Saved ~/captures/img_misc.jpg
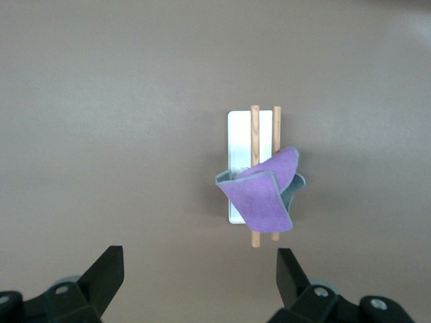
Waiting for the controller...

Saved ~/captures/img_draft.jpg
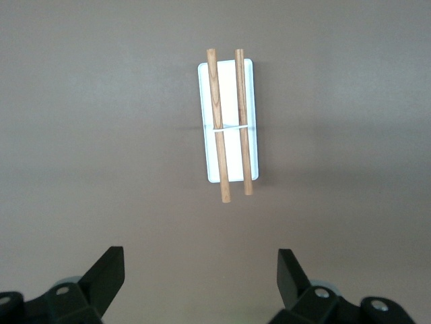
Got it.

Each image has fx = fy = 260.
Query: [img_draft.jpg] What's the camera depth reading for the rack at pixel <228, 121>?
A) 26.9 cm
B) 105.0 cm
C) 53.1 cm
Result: C) 53.1 cm
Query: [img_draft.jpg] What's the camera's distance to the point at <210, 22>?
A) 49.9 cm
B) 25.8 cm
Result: A) 49.9 cm
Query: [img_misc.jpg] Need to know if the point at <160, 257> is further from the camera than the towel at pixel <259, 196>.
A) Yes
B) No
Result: A) Yes
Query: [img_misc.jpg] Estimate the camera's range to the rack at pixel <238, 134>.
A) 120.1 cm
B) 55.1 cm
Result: B) 55.1 cm
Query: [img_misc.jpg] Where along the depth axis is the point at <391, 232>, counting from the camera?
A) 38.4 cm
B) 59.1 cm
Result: B) 59.1 cm
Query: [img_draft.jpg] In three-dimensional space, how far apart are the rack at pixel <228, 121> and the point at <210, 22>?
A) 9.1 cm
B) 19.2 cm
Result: B) 19.2 cm
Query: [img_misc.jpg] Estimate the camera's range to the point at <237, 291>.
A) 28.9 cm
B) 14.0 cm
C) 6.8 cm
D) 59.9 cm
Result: D) 59.9 cm
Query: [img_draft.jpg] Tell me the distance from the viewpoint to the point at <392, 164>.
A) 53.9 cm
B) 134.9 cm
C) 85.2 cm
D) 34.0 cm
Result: A) 53.9 cm
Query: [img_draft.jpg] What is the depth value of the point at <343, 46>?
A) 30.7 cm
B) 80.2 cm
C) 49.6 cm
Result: C) 49.6 cm
